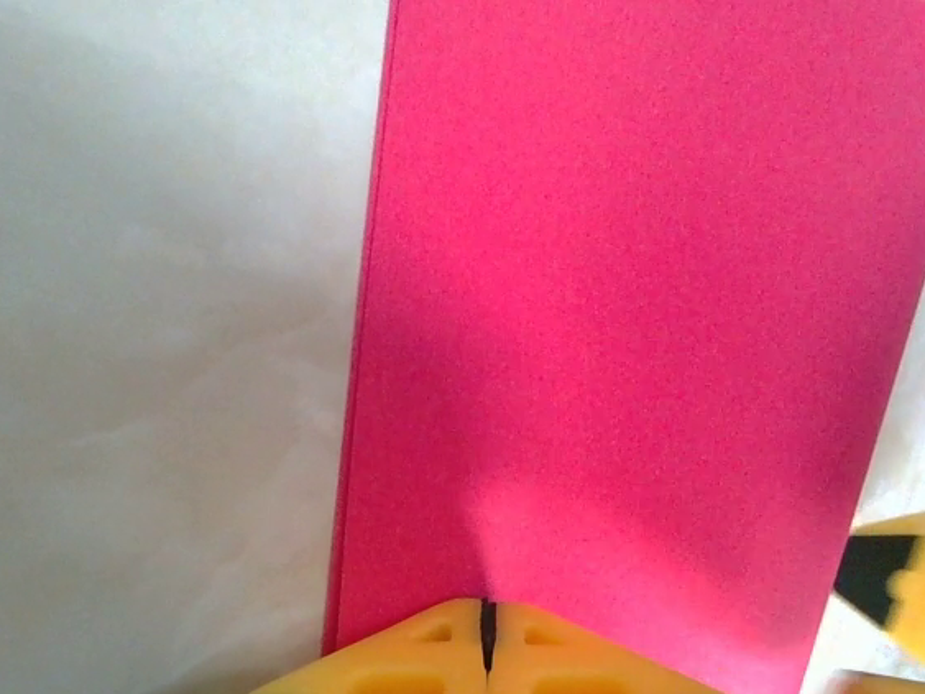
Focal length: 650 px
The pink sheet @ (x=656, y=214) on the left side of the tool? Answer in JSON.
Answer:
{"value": false}
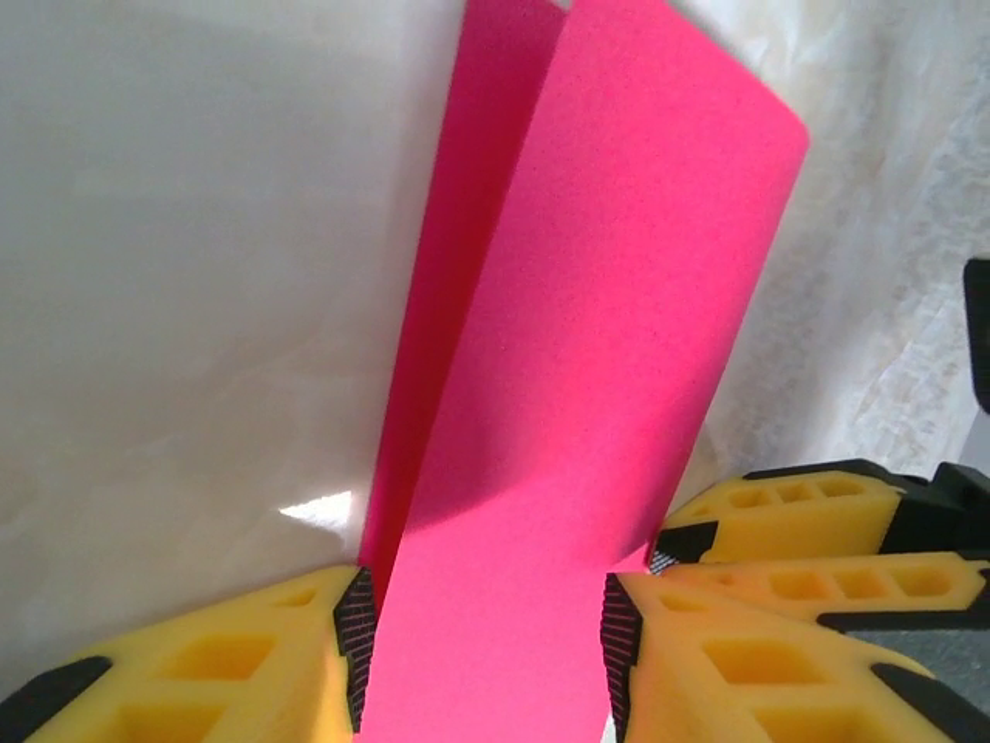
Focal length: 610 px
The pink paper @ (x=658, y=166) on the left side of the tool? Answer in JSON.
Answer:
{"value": false}
